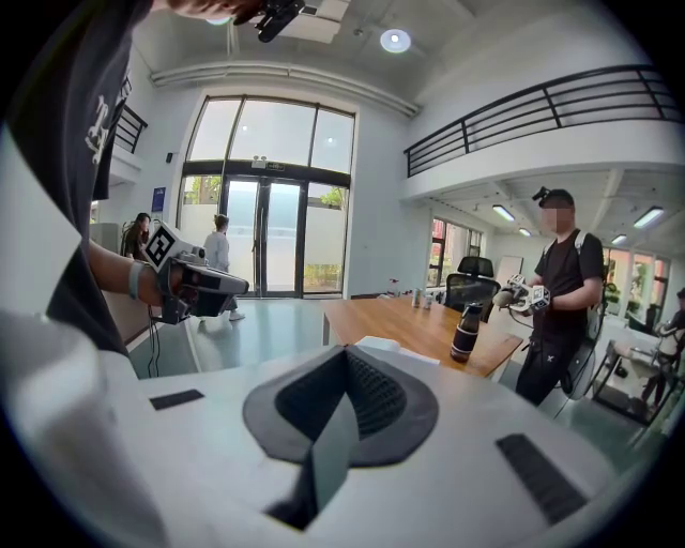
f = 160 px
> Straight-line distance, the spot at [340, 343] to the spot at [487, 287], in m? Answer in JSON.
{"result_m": 1.45}
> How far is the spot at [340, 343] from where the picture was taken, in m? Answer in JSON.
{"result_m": 0.71}
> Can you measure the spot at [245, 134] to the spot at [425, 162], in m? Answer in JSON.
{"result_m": 3.84}
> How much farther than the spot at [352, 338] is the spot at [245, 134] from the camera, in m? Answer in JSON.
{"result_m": 1.72}
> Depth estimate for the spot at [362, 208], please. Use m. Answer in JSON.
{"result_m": 3.31}
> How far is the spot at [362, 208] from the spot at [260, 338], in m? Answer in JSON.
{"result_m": 3.01}
